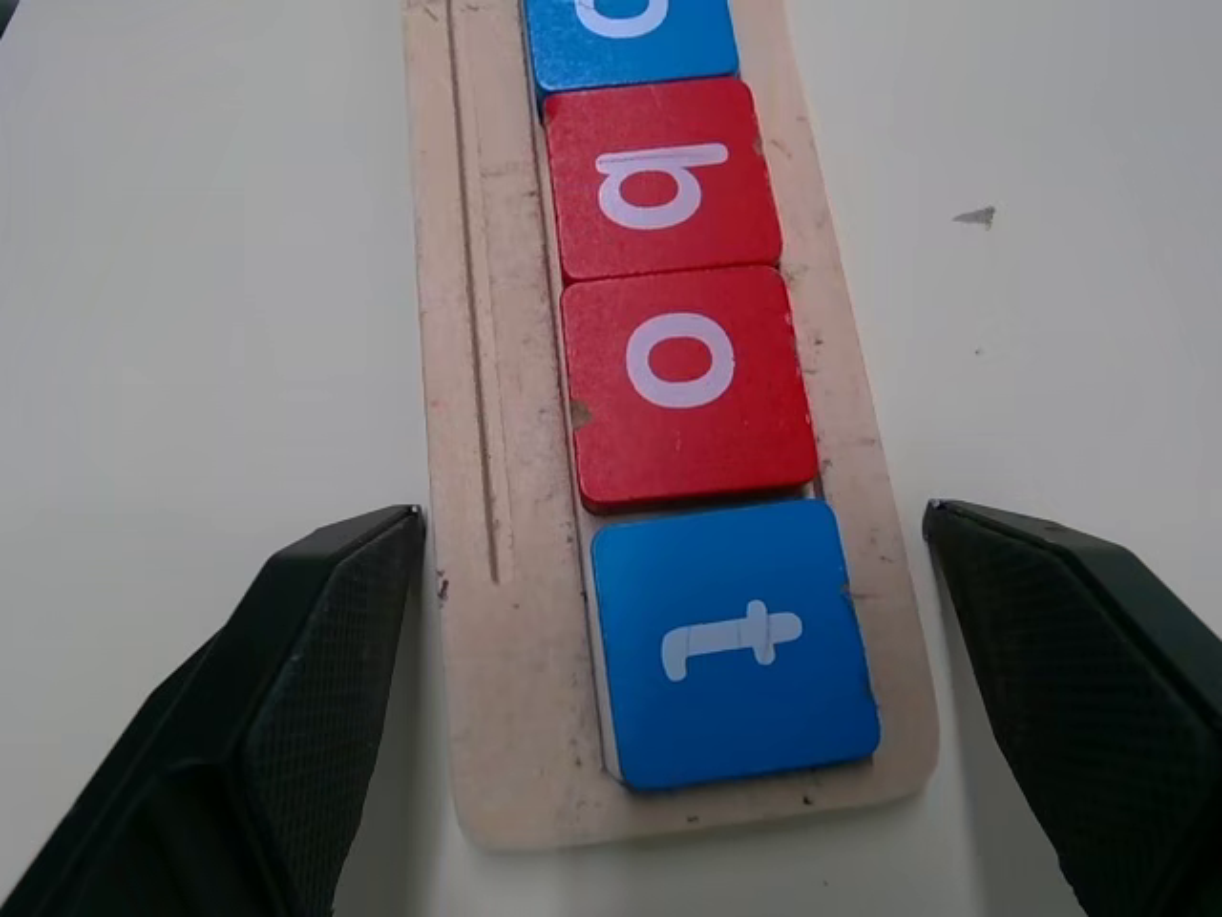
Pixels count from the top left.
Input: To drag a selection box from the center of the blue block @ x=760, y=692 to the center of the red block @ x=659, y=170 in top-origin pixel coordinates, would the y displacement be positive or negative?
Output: Negative
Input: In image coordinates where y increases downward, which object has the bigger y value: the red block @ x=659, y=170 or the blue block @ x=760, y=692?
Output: The blue block
